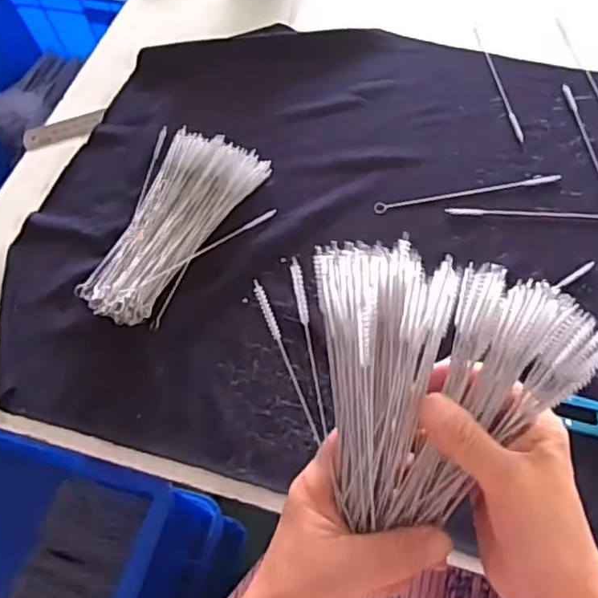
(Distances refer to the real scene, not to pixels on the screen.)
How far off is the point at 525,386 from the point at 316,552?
138 millimetres

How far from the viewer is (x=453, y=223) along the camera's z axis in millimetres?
547

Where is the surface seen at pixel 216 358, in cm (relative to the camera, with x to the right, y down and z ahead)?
(-6.2, 4.1, 52.0)

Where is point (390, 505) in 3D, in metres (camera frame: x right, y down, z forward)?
(0.051, 0.106, 0.363)

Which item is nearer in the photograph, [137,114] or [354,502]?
[354,502]

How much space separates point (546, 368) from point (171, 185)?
349 mm

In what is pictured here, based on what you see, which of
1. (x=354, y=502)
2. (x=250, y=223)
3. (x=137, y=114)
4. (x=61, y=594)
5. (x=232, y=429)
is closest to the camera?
(x=354, y=502)

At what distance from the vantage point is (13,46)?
99.6 cm

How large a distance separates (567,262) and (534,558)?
27.9 centimetres

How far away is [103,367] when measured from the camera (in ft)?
1.712

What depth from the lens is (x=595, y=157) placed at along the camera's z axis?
55.5 centimetres

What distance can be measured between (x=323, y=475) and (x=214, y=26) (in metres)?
0.480

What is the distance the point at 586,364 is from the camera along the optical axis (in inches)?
12.75

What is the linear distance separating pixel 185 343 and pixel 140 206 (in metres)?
0.128

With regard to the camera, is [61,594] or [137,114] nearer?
[137,114]

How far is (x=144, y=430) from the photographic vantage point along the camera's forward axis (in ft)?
1.668

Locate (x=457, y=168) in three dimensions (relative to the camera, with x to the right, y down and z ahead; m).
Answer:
(0.148, -0.123, 0.566)

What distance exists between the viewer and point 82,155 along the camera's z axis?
597mm

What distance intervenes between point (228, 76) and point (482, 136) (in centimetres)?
25.7

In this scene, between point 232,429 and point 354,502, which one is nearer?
point 354,502

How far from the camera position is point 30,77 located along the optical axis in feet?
3.317

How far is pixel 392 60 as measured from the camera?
0.618m

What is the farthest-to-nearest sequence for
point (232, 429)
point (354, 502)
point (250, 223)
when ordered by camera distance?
point (250, 223), point (232, 429), point (354, 502)
